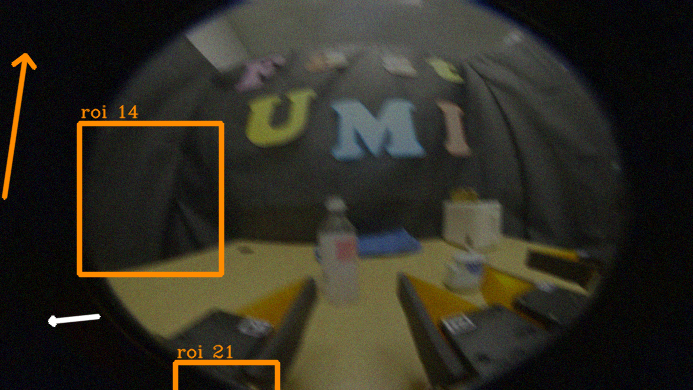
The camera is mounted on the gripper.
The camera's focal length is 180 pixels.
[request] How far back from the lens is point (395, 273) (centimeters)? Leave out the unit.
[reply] 39.7
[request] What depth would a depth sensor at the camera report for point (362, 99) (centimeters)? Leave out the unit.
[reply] 72.6
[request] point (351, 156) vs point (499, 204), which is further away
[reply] point (351, 156)
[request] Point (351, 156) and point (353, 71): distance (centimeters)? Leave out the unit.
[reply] 56.8
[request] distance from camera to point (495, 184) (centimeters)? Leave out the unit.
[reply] 67.8
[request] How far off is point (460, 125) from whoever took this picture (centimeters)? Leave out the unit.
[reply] 70.3
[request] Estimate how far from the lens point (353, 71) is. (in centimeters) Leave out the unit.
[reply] 74.5
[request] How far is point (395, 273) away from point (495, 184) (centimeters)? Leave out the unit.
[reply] 74.2
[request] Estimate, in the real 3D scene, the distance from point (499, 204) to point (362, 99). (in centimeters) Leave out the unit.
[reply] 74.8
